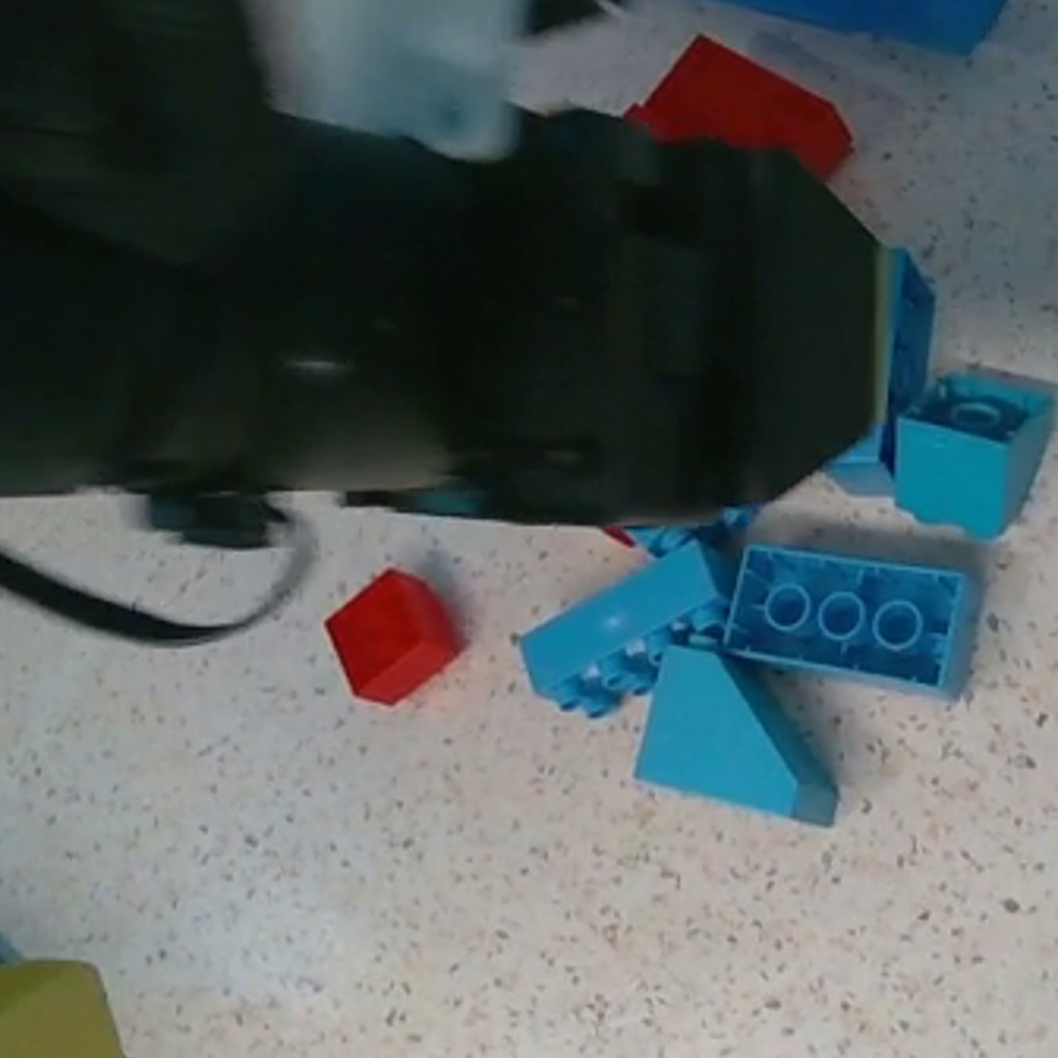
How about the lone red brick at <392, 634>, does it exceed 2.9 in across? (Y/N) N.
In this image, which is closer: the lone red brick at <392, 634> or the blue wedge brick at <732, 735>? The blue wedge brick.
